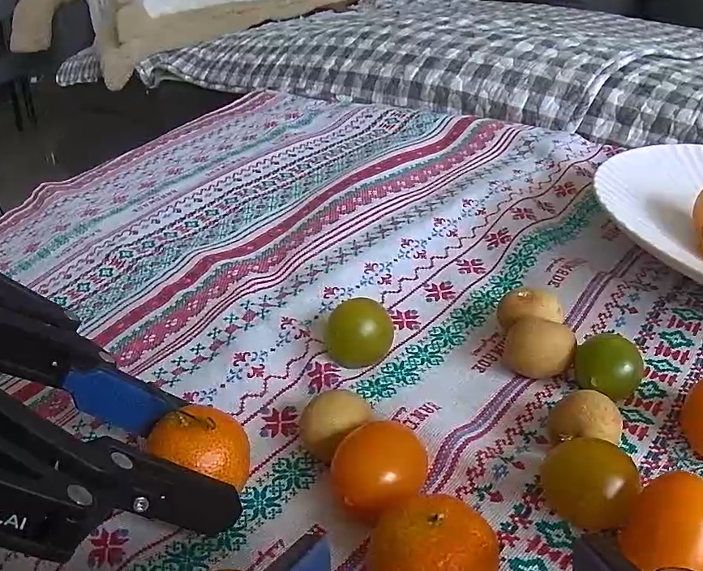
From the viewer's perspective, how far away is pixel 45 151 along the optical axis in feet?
6.794

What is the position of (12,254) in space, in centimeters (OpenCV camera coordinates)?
(-26.8, -3.7, 42.4)

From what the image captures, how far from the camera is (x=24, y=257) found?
412 millimetres

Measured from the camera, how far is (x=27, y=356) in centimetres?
18.6

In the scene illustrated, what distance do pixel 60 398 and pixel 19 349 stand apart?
0.252 ft

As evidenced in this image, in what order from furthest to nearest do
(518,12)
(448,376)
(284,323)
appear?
(518,12), (284,323), (448,376)

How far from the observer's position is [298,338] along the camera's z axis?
26.9cm

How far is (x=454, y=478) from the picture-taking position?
0.197 m

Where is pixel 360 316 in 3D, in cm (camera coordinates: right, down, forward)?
(0.4, 1.3, 24.6)

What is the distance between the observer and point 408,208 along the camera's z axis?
0.369 metres

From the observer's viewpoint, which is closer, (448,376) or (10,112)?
(448,376)

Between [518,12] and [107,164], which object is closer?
[107,164]

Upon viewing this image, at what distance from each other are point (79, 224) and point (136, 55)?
68.2cm

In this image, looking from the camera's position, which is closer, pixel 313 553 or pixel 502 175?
pixel 313 553

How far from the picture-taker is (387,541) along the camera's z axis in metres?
0.151

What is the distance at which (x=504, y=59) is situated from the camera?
511mm

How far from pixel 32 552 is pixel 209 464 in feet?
0.232

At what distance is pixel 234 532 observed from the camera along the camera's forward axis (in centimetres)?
18.9

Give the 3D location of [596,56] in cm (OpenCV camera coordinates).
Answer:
(20.5, -21.3, 48.1)

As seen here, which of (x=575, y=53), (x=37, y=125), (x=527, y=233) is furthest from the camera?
(x=37, y=125)

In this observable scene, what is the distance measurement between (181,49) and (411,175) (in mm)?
673

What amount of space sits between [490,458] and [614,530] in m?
0.051

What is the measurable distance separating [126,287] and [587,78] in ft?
1.256
